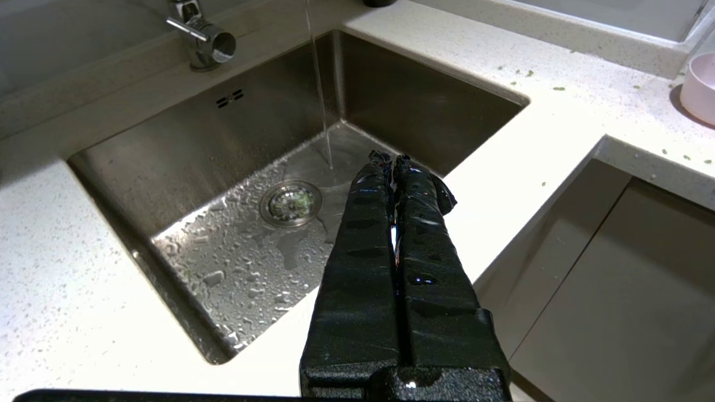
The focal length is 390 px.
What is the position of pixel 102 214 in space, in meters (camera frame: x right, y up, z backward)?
(-0.290, -0.015, -0.433)

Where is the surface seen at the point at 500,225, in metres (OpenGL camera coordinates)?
(0.144, -0.025, -0.391)

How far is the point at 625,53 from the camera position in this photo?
1.874 ft

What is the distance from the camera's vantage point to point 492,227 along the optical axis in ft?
1.278

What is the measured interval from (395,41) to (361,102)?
0.523ft

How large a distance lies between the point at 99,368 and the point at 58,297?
9.7 cm

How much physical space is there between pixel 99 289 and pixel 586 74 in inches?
26.61

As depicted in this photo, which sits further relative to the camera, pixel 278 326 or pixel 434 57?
pixel 434 57

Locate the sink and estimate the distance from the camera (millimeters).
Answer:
(119, 161), 562 millimeters

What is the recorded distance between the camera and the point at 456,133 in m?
0.662

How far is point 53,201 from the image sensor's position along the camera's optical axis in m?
0.448

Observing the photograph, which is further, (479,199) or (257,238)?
(257,238)

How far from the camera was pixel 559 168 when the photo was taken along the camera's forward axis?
1.453 feet

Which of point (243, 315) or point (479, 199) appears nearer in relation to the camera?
point (479, 199)

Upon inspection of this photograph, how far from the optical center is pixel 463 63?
23.94 inches

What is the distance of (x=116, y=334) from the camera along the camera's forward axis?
33.0cm

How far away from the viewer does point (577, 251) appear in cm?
63.4

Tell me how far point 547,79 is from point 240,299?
0.564m
